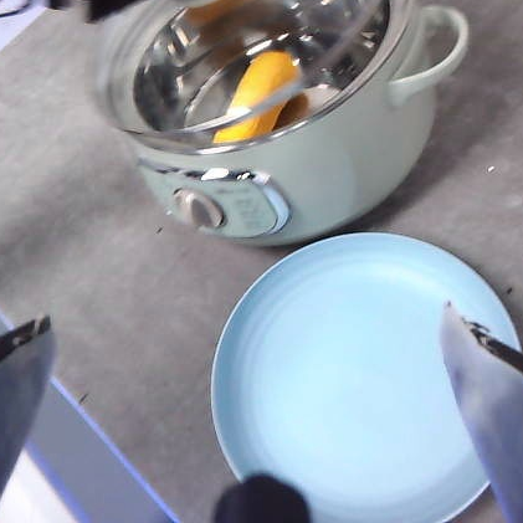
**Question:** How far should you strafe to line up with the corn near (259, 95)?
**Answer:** 0.2 inches right

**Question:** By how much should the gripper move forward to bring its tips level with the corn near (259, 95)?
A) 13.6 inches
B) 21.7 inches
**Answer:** A

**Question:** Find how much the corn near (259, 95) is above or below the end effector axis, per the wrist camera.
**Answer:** 0.2 inches up

